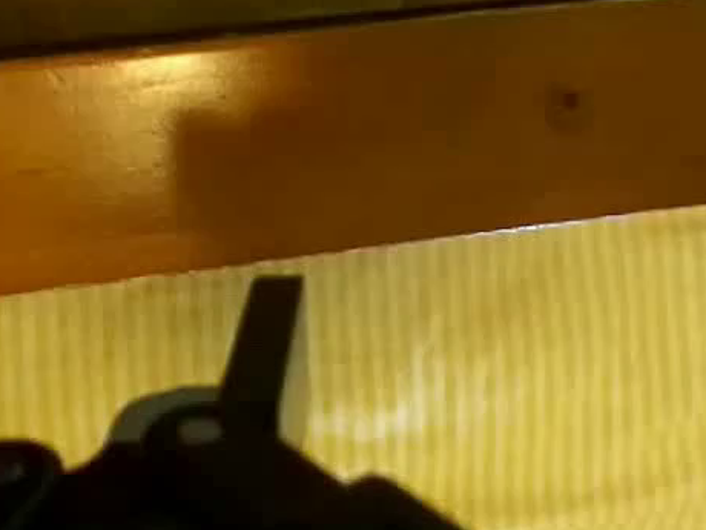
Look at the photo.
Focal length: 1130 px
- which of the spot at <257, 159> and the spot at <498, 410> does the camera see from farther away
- the spot at <498, 410>
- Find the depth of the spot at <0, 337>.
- 42.4 cm
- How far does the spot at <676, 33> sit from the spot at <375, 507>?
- 25.9 cm
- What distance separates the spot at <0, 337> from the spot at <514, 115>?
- 21.4 cm
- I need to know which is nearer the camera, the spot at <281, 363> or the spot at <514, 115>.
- the spot at <281, 363>
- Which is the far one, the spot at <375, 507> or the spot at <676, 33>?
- the spot at <676, 33>
